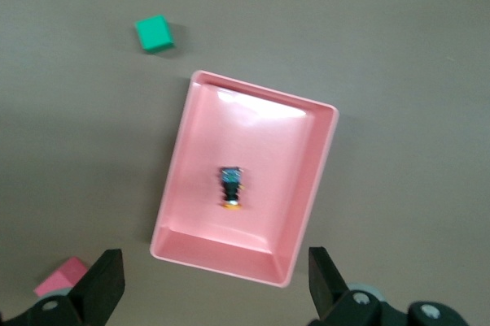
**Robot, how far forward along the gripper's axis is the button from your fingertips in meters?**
0.414

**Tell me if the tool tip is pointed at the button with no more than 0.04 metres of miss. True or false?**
false

